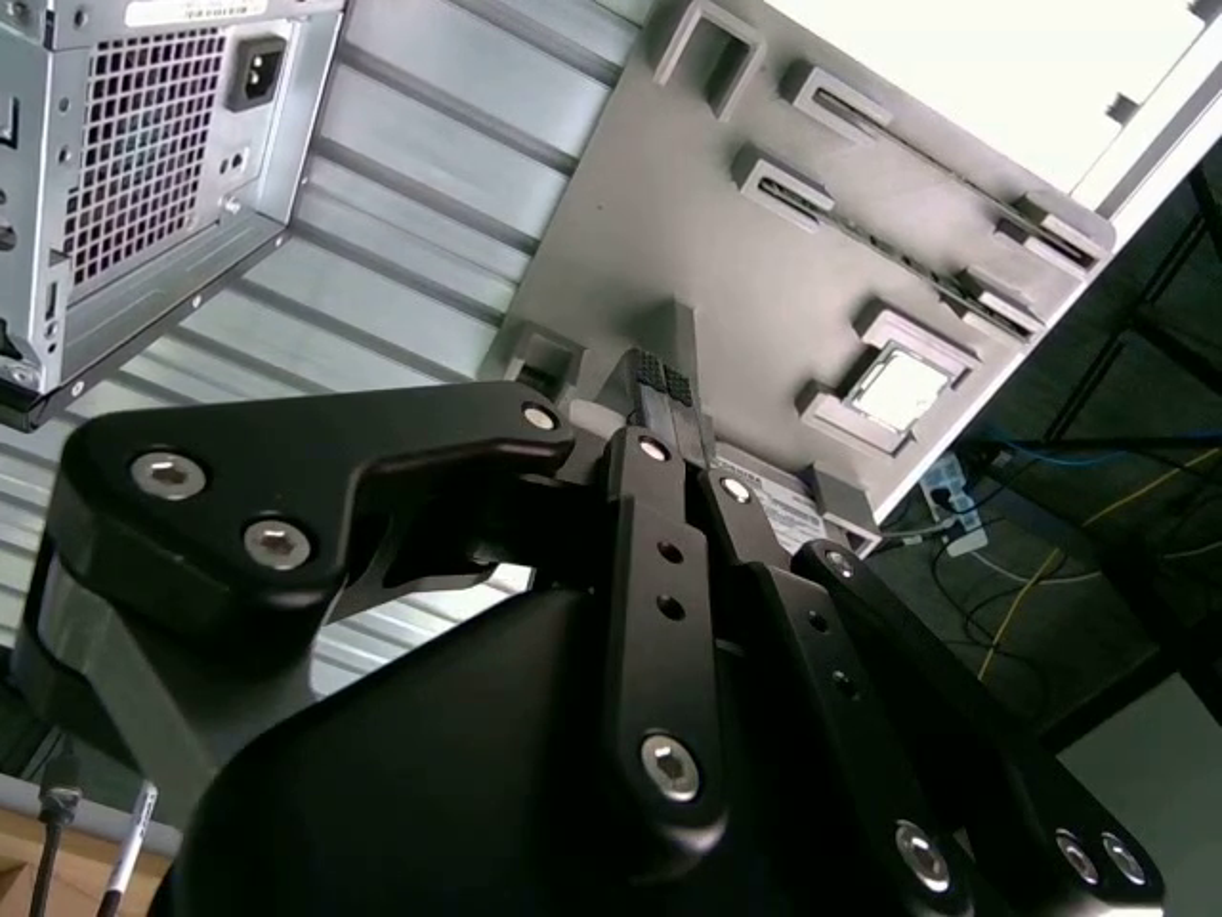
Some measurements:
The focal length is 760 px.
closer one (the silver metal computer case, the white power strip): the silver metal computer case
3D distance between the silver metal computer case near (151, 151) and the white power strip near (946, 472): 53 inches
